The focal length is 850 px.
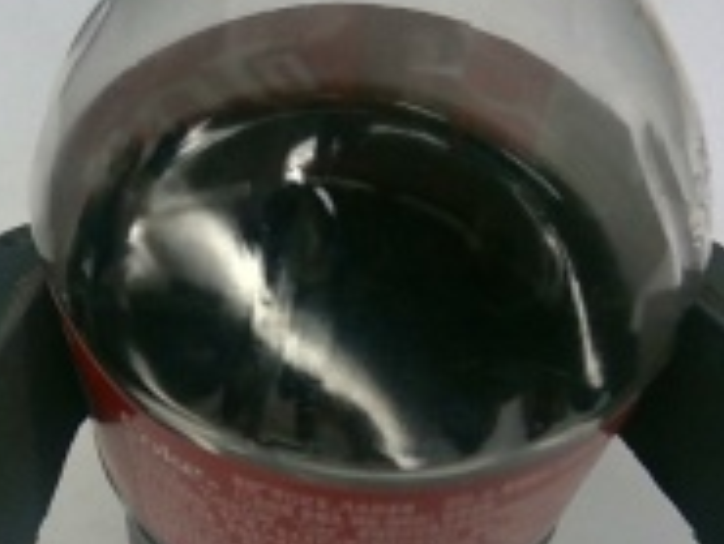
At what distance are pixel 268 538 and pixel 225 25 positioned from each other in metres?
0.043

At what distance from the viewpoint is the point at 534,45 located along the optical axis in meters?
0.064

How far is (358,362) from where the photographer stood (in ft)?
0.211

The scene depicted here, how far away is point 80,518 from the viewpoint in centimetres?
18.0

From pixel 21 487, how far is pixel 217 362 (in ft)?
0.087

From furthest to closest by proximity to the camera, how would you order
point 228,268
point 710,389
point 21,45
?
1. point 21,45
2. point 710,389
3. point 228,268

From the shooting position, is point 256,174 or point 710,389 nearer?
point 256,174

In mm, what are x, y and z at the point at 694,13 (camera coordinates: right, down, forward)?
(111, -88, 296)

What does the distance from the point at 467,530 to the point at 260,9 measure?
0.151 feet

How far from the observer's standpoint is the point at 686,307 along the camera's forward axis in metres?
0.083

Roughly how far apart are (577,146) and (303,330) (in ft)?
0.084

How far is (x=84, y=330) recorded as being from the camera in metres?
0.071

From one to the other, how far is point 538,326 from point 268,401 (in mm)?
22

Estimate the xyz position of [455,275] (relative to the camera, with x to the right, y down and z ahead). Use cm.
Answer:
(0.7, 0.0, 6.6)

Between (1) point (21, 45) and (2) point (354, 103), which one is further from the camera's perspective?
(1) point (21, 45)

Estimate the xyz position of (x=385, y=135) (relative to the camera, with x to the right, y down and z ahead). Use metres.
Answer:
(0.002, -0.011, 0.065)

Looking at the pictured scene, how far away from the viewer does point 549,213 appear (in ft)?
0.222

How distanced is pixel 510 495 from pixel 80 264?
4.0cm

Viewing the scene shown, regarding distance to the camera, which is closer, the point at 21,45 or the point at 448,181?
the point at 448,181

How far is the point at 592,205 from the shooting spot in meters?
0.069

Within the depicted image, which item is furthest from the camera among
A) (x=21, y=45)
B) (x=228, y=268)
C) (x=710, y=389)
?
(x=21, y=45)

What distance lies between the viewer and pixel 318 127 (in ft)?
0.213

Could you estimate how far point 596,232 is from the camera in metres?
0.070
